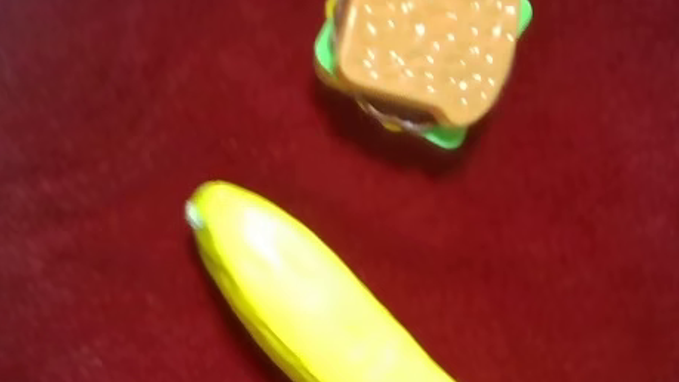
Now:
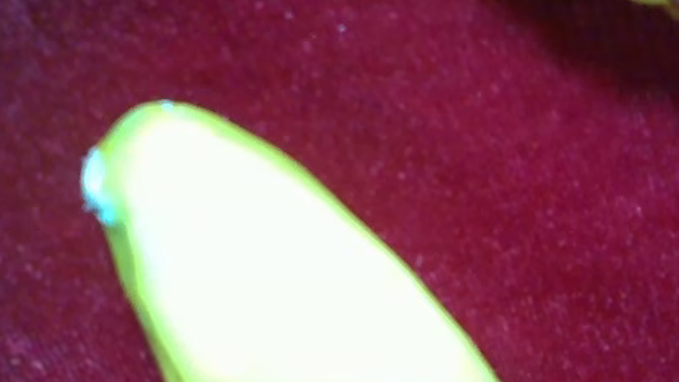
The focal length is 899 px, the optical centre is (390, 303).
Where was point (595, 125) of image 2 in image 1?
[388, 182]
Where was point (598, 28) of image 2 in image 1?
[382, 143]
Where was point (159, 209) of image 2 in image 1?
[221, 215]
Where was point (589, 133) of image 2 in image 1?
[386, 186]
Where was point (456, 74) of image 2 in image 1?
[325, 166]
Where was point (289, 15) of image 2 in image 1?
[253, 149]
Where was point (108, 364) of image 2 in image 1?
[190, 302]
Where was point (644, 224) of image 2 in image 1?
[417, 224]
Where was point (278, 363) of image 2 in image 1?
[270, 265]
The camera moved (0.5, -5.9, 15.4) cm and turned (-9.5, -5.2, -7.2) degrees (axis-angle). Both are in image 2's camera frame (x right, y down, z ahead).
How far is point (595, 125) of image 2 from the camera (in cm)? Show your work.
Same point in image 1: (388, 182)
Lens distortion: small
Without the rotation = (388, 182) rotated by (9.5, 5.2, 7.2) degrees = (497, 31)
Disparity in x = 497 - 595 = -98 px
Pixels from centre = 497 - 390 = 107 px
Depth = (focal length * move right - pixels from centre * move ahead) / disparity = (899 * 0.5 - 107 * 15.4) / (-98) = (449.5 - 1647.8) / (-98) = -1198.3 / (-98) = 12.2 cm
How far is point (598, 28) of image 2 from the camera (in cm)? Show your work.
Same point in image 1: (382, 143)
Lens distortion: small
Without the rotation = (382, 143) rotated by (9.5, 5.2, 7.2) degrees = (496, -12)
Disparity in x = 496 - 598 = -102 px
Pixels from centre = 496 - 390 = 106 px
Depth = (focal length * move right - pixels from centre * move ahead) / disparity = (899 * 0.5 - 106 * 15.4) / (-102) = (449.5 - 1632.4) / (-102) = -1182.9 / (-102) = 11.6 cm
